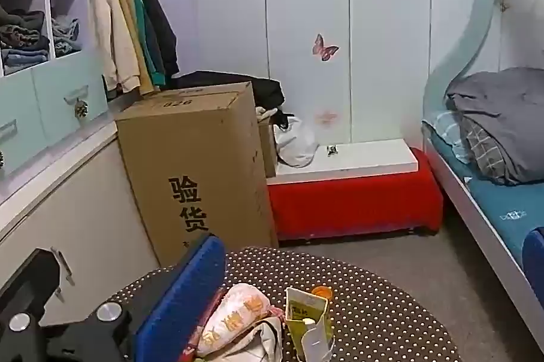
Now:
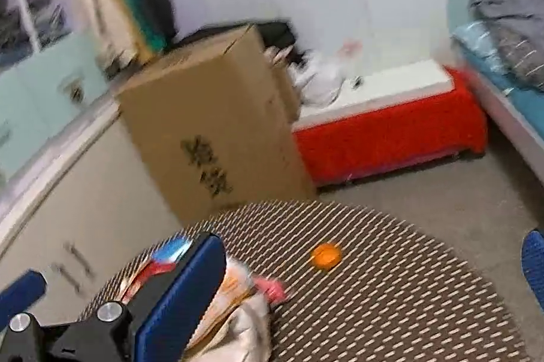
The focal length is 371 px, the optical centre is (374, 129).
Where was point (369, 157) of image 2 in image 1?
[333, 220]
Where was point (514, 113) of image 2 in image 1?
[470, 199]
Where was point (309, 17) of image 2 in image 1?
[297, 83]
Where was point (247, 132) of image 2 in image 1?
[232, 181]
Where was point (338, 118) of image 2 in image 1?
[309, 180]
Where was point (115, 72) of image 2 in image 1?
[115, 96]
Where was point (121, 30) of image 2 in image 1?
[129, 58]
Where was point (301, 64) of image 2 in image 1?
[283, 126]
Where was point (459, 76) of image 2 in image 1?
[425, 159]
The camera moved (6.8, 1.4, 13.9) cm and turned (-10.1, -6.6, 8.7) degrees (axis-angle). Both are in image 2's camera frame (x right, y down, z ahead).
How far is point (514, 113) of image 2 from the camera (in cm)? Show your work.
Same point in image 1: (470, 199)
Lens distortion: too large to triangulate
Depth ≈ 117.3 cm
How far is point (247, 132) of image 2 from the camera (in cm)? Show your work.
Same point in image 1: (232, 181)
Lens distortion: too large to triangulate
Depth ≈ 107.9 cm
